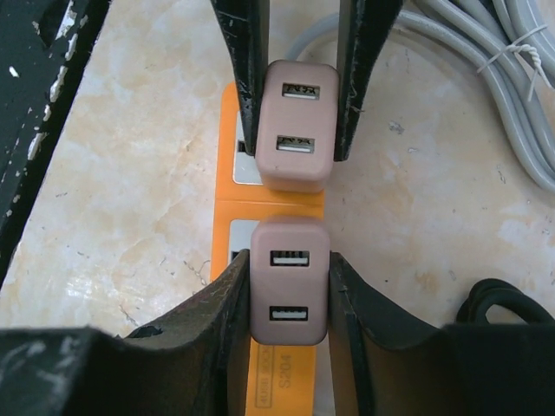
<question>What would you say the width of the plug at pixel (289, 243) is?
(A) 4.9cm
(B) 1.3cm
(C) 2.5cm
(D) 9.5cm</question>
<answer>C</answer>
<question>Estimate the physical length of the plug at pixel (289, 243) from the picture.
(A) 1.9cm
(B) 4.1cm
(C) 8.9cm</question>
<answer>B</answer>
<question>How far from the plug at pixel (289, 243) is the orange power strip at pixel (281, 376)?
(A) 7.6cm
(B) 11.6cm</question>
<answer>A</answer>
<question>Which is closer: the orange power strip, the plug at pixel (289, 243)?
(A) the plug
(B) the orange power strip</question>
<answer>A</answer>
